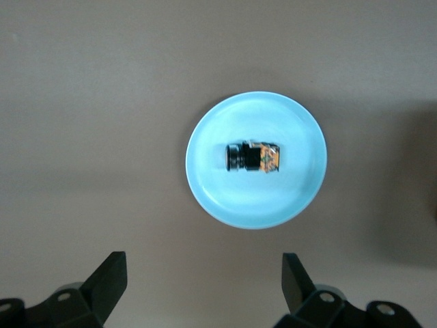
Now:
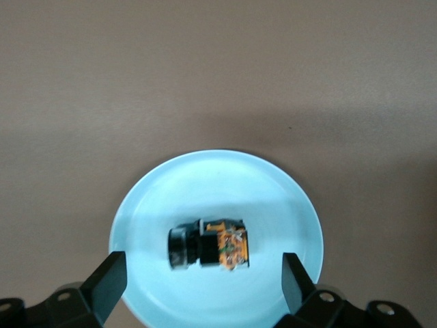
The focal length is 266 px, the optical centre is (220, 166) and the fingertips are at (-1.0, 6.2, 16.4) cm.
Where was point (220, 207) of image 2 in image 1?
[259, 133]
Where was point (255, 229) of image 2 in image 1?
[282, 149]
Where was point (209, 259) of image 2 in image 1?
[254, 164]
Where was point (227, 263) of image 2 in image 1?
[264, 168]
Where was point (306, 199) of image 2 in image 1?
[319, 131]
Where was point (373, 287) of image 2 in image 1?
[355, 198]
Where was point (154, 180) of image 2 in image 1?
[216, 112]
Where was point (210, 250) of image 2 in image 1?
[255, 157]
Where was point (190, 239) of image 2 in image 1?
[242, 150]
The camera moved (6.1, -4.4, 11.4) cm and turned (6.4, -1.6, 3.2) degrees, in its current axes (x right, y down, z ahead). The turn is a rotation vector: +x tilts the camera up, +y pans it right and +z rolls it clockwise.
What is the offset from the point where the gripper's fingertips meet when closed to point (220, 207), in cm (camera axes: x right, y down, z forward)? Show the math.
In image 1: (259, 133)
Lens distortion: small
Without the rotation = (259, 133) rotated by (-6.4, 1.6, -3.2) degrees = (265, 160)
Shift in y = 160 - 207 = -47 px
Pixels from centre = 160 - 166 = -6 px
Depth = (focal length · move down - pixels from centre · move ahead) / shift = (266 · (-4.4) - (-6) · 11.4) / (-47) = (-1170.4 - (-68.4)) / (-47) = -1102 / (-47) = 23.4 cm
Right of the camera = (x - centre x) · depth / focal length = (220 - 220) · 23.4 / 266 = 0.0 cm
Down from the camera = (y - centre y) · depth / focal length = (207 - 166) · 23.4 / 266 = 3.6 cm
From the fingertips = (right, down, depth) - fingertips = (0.0, 3.6, 23.4) - (-1.0, 6.2, 16.4) = (1.0, -2.6, 7.0) cm
Between the fingers? no
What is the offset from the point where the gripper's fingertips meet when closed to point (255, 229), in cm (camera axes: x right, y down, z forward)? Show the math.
In image 1: (282, 149)
Lens distortion: small
Without the rotation = (282, 149) rotated by (-6.4, 1.6, -3.2) degrees = (290, 175)
Shift in y = 175 - 229 = -54 px
Pixels from centre = 175 - 166 = 9 px
Depth = (focal length · move down - pixels from centre · move ahead) / shift = (266 · (-4.4) - 9 · 11.4) / (-54) = (-1170.4 - 102.6) / (-54) = -1273 / (-54) = 23.6 cm
Right of the camera = (x - centre x) · depth / focal length = (255 - 220) · 23.6 / 266 = 3.1 cm
Down from the camera = (y - centre y) · depth / focal length = (229 - 166) · 23.6 / 266 = 5.6 cm
From the fingertips = (right, down, depth) - fingertips = (3.1, 5.6, 23.6) - (-1.0, 6.2, 16.4) = (4.1, -0.6, 7.2) cm
Between the fingers? no
